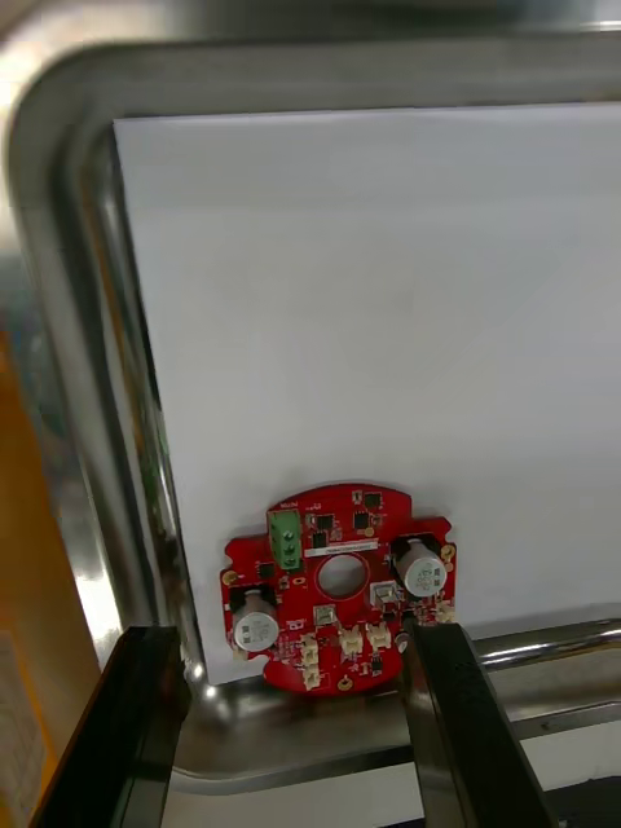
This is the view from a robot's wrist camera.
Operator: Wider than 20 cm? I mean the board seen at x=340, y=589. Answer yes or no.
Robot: No.
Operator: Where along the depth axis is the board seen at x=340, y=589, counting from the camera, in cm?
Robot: Approximately 19.6 cm.
